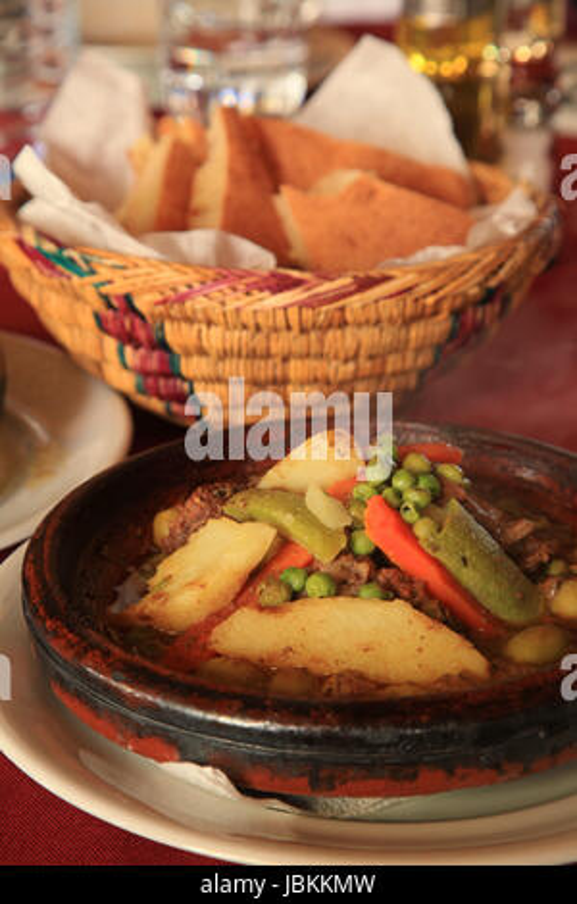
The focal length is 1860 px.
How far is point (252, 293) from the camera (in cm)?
76.9
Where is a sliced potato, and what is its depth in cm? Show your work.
Pixel: (351, 641)
Edges: (216, 627), (483, 656)
Size in pixels = sqrt((483 - 216)^2 + (656 - 627)^2) = 269 px
Actual size ≈ 8.8 cm
Depth = focal length * actual size / size in pixels = 1860 * 8.8 / 269 = 60.8 cm
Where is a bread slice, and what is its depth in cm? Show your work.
Pixel: (333, 154)
Edges: (260, 141), (474, 191)
Size in pixels = sqrt((474 - 260)^2 + (191 - 141)^2) = 220 px
Actual size ≈ 11.0 cm
Depth = focal length * actual size / size in pixels = 1860 * 11.0 / 220 = 93.0 cm
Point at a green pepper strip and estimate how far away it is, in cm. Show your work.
Pixel: (483, 568)
Edges: (445, 516), (533, 620)
Size in pixels = sqrt((533 - 445)^2 + (620 - 516)^2) = 136 px
Actual size ≈ 4.6 cm
Depth = focal length * actual size / size in pixels = 1860 * 4.6 / 136 = 62.9 cm
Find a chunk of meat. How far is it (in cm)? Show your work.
Pixel: (197, 512)
Edges: (160, 547), (231, 481)
Size in pixels = sqrt((231 - 160)^2 + (547 - 481)^2) = 97 px
Actual size ≈ 3.5 cm
Depth = focal length * actual size / size in pixels = 1860 * 3.5 / 97 = 67.1 cm
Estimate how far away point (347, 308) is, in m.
0.773
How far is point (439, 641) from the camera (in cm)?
60.3
